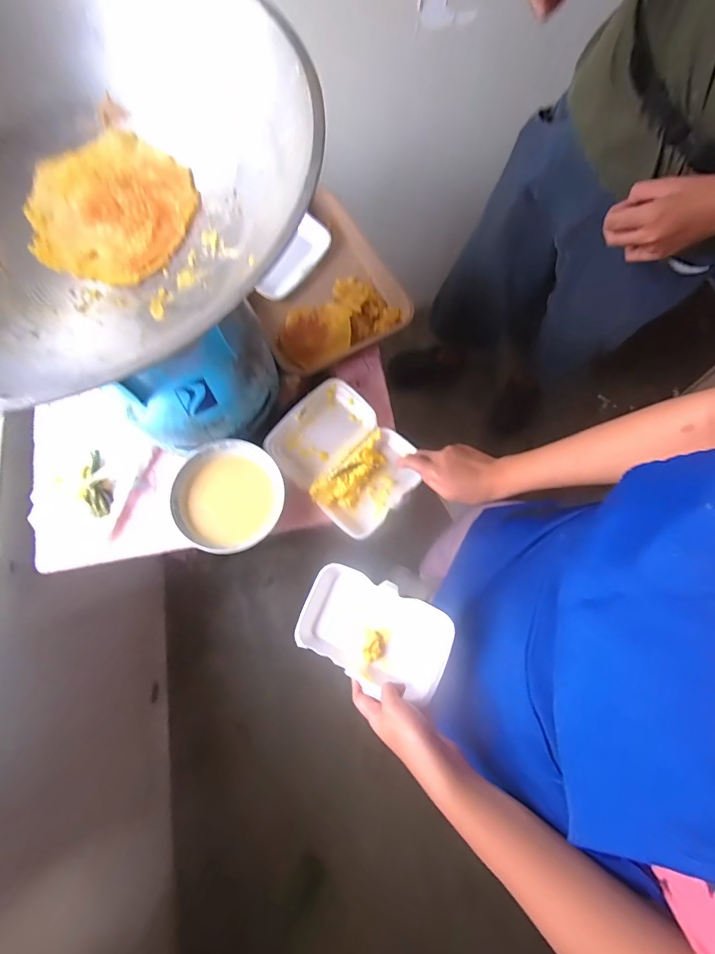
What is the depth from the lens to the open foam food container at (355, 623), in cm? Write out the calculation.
Edge pixels: (305, 601), (444, 671)
Physical size across the line of sight ≈ 18.7 cm
Apparent size = √((444 − 305)² + (671 − 601)²) = 156 px
Focal length ≈ 420 px
Depth = focal length × physical size ÷ apparent size = 420 × 18.7 ÷ 156 = 50.3 cm
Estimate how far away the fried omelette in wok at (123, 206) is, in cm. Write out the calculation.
Edge pixels: (23, 206), (199, 206)
Physical size across the line of sight ≈ 17.5 cm
Apparent size = 199 − 23 = 176 px
Depth = focal length × physical size ÷ apparent size = 420 × 17.5 ÷ 176 = 41.8 cm
